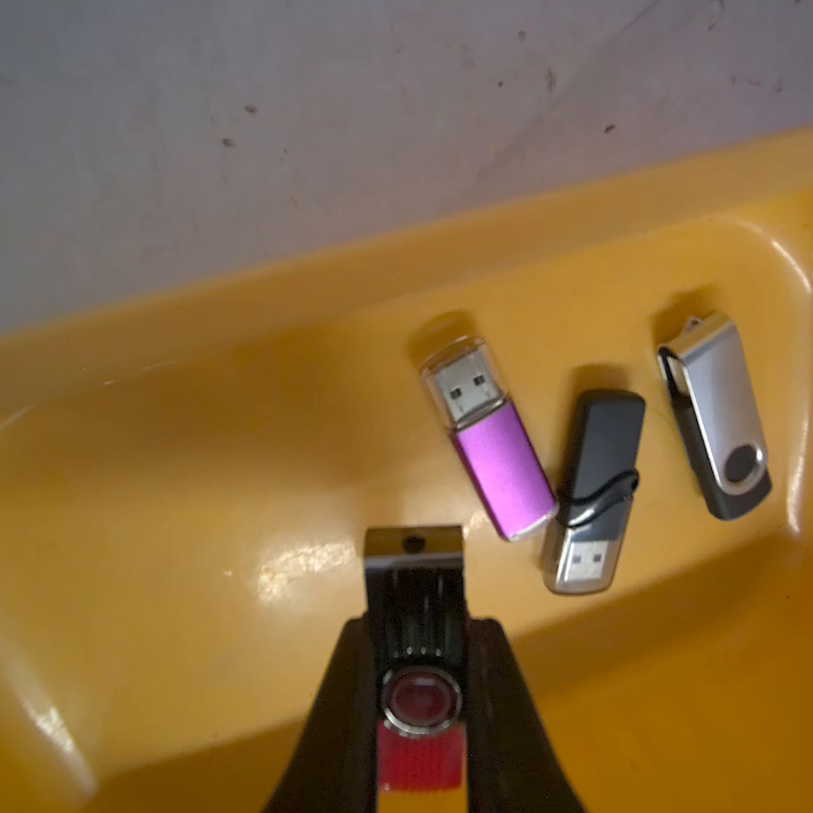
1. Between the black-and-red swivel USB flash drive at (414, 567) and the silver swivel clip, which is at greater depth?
For the black-and-red swivel USB flash drive at (414, 567) versus the silver swivel clip, the deeper object is the silver swivel clip.
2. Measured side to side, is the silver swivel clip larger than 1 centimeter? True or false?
True.
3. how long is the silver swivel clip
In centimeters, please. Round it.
The estimated length of the silver swivel clip is 6 centimeters.
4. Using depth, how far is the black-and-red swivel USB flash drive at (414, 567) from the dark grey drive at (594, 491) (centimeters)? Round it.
The vector from the black-and-red swivel USB flash drive at (414, 567) to the dark grey drive at (594, 491) has a length of 7 centimeters.
